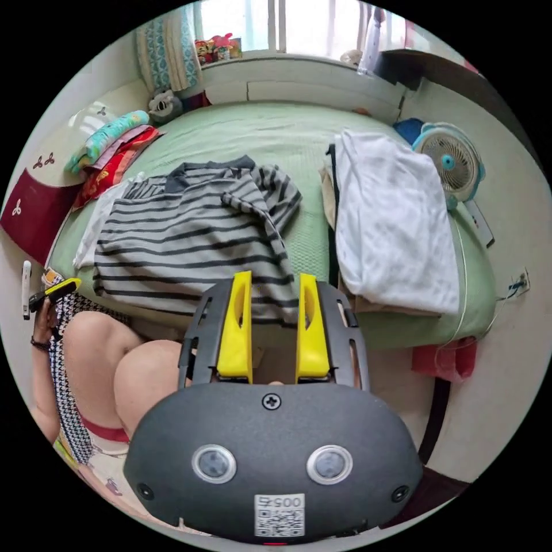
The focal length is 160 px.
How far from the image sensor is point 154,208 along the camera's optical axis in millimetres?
365

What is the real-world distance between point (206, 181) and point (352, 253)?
0.39m

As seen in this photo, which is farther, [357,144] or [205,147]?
[205,147]

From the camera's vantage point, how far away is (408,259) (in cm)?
17.9

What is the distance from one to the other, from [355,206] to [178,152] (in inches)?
29.50

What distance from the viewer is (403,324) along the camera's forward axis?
27.2 centimetres

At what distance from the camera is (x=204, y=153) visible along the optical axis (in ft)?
1.50

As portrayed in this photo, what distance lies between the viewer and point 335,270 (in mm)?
252

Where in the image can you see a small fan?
[451, 161]

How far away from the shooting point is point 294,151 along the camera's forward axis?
0.45m

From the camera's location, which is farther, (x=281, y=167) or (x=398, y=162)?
(x=281, y=167)

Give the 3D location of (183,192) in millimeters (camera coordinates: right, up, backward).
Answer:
(-270, 248, -375)

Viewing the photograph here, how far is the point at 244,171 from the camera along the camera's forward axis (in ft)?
1.24

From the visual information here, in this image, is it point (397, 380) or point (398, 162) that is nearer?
point (398, 162)

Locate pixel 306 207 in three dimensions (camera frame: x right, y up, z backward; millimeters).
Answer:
(67, 167, -349)

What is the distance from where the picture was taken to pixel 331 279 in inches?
10.04

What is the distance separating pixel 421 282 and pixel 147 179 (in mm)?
805

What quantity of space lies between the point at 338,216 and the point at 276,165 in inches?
11.41
